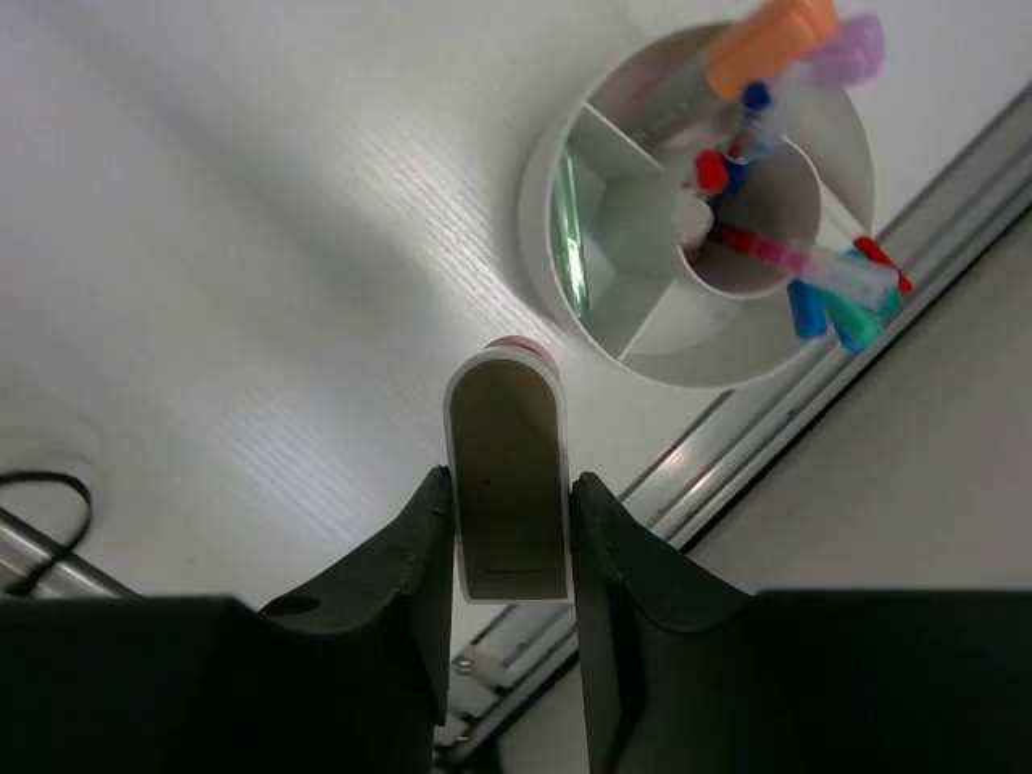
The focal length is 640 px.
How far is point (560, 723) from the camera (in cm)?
44.2
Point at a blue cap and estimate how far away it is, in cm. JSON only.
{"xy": [758, 100], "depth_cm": 18.8}
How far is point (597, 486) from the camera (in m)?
0.132
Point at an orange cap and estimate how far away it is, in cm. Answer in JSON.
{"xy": [782, 31], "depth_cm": 21.2}
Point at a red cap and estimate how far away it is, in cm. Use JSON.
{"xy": [711, 176], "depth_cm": 18.7}
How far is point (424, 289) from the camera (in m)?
0.338
